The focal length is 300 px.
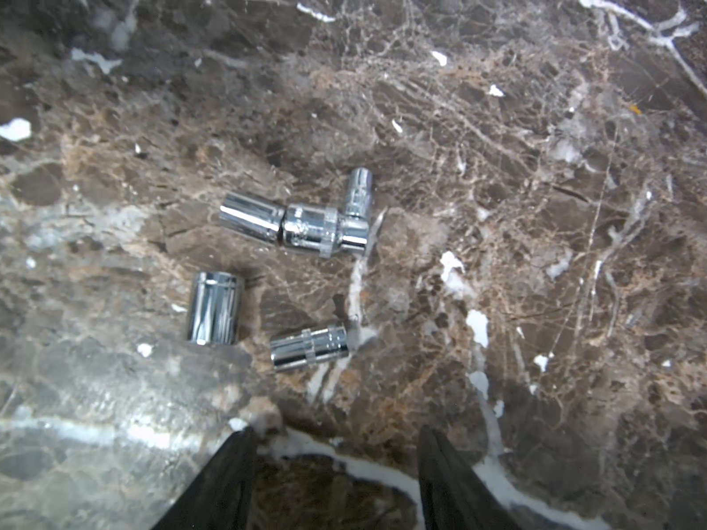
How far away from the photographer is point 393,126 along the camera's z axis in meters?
0.13

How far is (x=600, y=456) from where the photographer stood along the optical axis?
0.12 m

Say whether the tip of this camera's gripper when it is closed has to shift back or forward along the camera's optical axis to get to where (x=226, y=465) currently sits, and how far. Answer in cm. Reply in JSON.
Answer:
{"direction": "back", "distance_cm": 2.1}

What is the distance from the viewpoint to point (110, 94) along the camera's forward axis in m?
0.11

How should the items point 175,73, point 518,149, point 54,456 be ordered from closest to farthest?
point 54,456
point 175,73
point 518,149

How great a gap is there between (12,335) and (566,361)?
7.75 inches

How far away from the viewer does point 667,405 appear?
0.13 metres

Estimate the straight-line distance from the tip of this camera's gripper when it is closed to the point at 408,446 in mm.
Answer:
29

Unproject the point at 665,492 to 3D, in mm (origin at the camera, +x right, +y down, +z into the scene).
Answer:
(118, 81, 120)

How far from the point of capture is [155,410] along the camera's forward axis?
92 mm

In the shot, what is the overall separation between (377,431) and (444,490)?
1.30 inches

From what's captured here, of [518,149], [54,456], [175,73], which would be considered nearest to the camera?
[54,456]

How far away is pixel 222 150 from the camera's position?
0.11 meters

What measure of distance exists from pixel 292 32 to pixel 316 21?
12 millimetres

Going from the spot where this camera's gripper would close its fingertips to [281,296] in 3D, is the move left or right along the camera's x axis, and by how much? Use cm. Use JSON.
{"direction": "left", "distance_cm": 2.0}

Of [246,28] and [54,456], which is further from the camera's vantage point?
[246,28]

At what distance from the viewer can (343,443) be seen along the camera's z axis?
101mm

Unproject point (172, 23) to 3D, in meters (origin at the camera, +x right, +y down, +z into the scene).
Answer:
(-0.074, -0.092, 0.118)

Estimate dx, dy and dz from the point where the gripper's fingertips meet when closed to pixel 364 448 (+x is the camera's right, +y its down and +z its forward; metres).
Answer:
(0.010, 0.006, 0.008)

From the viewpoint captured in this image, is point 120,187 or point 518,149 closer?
point 120,187

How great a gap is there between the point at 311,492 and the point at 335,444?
0.052ft

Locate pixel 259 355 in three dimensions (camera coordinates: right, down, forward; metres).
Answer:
(-0.033, 0.030, 0.101)

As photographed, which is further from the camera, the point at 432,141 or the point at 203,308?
the point at 432,141

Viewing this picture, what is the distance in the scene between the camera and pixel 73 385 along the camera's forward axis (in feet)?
0.29

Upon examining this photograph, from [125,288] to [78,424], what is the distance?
4.2cm

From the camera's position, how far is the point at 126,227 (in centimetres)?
10.1

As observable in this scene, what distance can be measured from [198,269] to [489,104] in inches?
5.48
